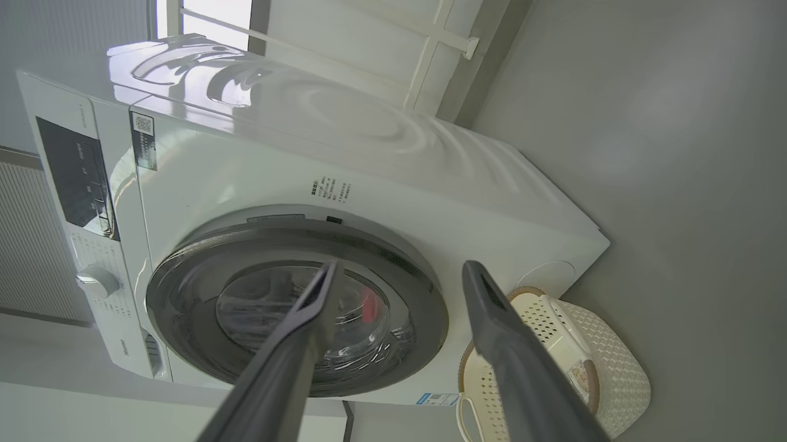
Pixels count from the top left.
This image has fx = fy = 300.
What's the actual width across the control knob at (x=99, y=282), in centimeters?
I'd say 5.7 cm.
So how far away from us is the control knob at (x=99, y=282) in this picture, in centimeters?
It's roughly 43.5 cm from the lens.
